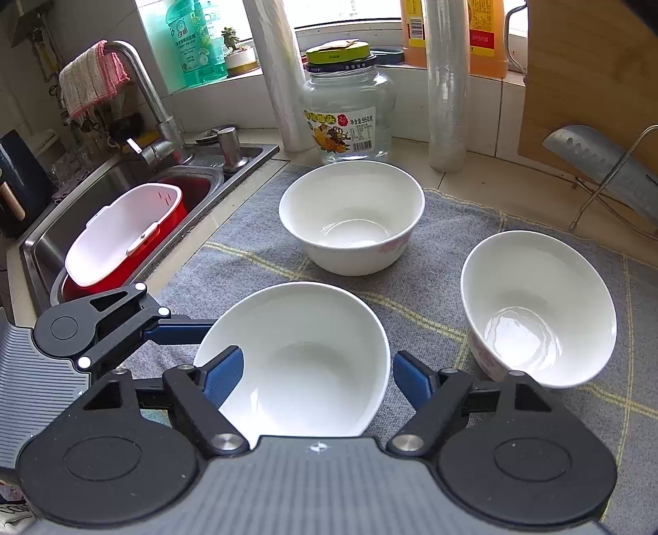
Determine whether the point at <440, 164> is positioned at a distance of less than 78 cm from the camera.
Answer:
yes
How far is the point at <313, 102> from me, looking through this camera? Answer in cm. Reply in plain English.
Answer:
The point at <313, 102> is at a depth of 29.9 cm.
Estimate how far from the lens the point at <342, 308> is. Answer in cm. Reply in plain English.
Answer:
The distance from the camera to the point at <342, 308> is 17.2 cm.
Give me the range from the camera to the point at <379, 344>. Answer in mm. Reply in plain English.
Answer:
The estimated depth of the point at <379, 344> from the camera is 137 mm.
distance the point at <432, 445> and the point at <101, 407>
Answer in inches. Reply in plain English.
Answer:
In the real scene, the point at <432, 445> and the point at <101, 407> are separated by 3.3 in, point to point.
